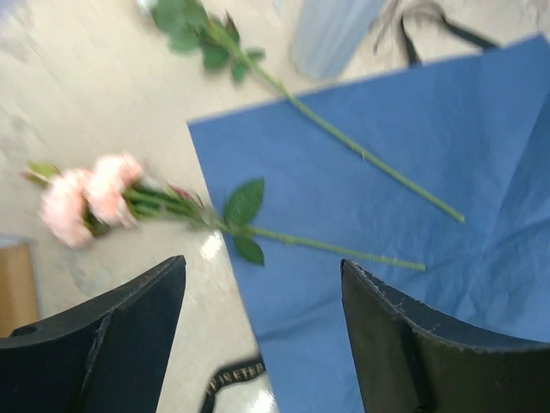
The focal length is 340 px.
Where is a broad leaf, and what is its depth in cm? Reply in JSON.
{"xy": [243, 206], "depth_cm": 32.0}
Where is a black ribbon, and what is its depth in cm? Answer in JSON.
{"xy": [245, 370], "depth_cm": 36.7}
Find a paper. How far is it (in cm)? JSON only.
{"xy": [461, 125], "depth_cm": 47.6}
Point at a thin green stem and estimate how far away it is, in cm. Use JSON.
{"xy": [218, 34], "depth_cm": 41.9}
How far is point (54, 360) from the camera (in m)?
0.061
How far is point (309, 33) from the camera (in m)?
0.382
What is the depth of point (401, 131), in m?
0.460
